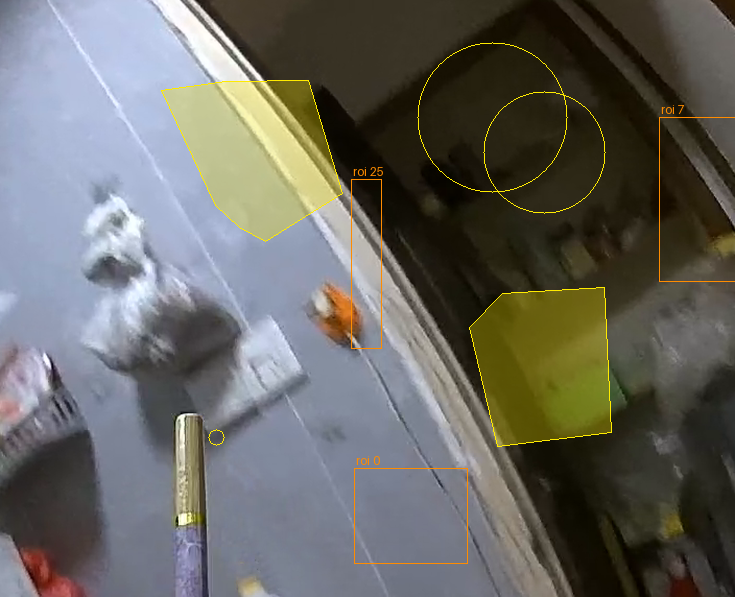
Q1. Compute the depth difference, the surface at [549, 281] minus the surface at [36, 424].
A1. Looks like 1.15 m.

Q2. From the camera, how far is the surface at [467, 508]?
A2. Around 0.75 m.

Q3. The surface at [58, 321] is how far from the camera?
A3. The surface at [58, 321] sits about 1.00 m away.

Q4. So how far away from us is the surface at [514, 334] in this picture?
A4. 2.02 m from the camera.

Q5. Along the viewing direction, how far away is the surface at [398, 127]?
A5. Roughly 2.22 m.

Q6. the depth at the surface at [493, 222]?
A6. Its depth is about 2.09 m.

